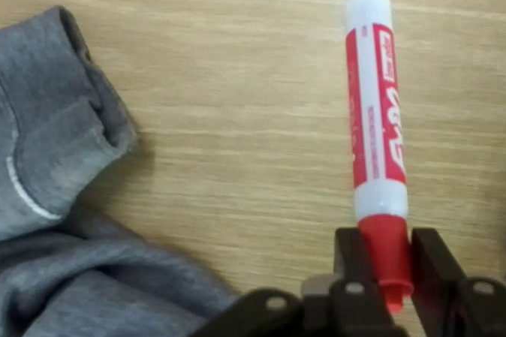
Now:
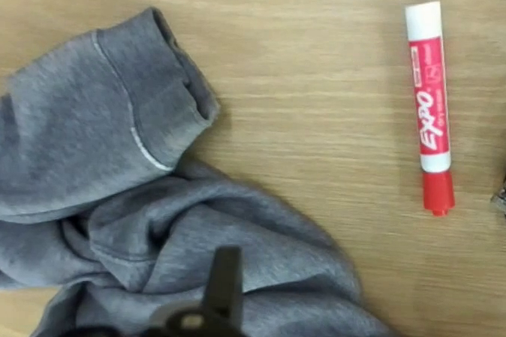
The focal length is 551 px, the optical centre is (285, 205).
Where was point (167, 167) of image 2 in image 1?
[51, 214]
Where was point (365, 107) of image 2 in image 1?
[335, 153]
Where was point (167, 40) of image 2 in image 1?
[75, 50]
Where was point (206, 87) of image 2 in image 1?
[123, 114]
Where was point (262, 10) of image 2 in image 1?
[206, 21]
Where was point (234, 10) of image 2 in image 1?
[169, 20]
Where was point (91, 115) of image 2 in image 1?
out of view
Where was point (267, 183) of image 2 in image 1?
[197, 251]
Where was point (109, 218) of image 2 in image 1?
out of view
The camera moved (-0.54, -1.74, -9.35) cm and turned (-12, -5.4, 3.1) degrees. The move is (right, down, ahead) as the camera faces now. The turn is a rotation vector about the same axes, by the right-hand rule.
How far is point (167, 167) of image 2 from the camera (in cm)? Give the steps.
In image 1: (51, 214)
Lens distortion: small
Corrected for the turn = (51, 214) rotated by (12, 5.4, -3.1) degrees = (105, 110)
Parallax in x = 105 - 167 = -62 px
Pixels from centre = 105 - 285 = -180 px
Depth = (focal length * move right - pixels from centre * move ahead) / parallax = (551 * (-0.54) - (-180) * (-9.35)) / (-62) = (-297.54 - 1683) / (-62) = -1980.54 / (-62) = 31.9 cm
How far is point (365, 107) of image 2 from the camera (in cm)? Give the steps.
In image 1: (335, 153)
Lens distortion: small
Corrected for the turn = (335, 153) rotated by (12, 5.4, -3.1) degrees = (385, 27)
Parallax in y = 27 - 107 = -80 px
Pixels from centre = 27 - 205 = -178 px
Depth = (focal length * move down - pixels from centre * move ahead) / parallax = (551 * (-1.74) - (-178) * (-9.35)) / (-80) = (-958.74 - 1664.3) / (-80) = -2623.04 / (-80) = 32.8 cm
